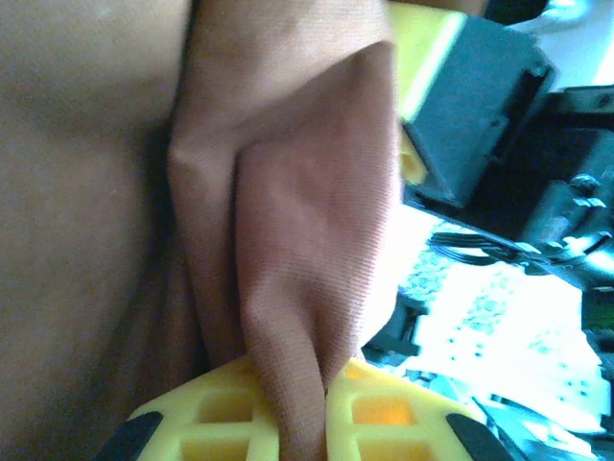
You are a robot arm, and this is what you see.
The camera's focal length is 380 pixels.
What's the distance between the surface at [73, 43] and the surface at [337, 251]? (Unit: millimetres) 65
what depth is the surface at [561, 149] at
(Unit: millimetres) 126
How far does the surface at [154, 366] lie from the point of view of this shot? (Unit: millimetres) 111
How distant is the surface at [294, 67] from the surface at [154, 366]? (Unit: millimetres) 91
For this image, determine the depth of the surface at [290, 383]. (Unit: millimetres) 70
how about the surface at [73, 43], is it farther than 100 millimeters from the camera no
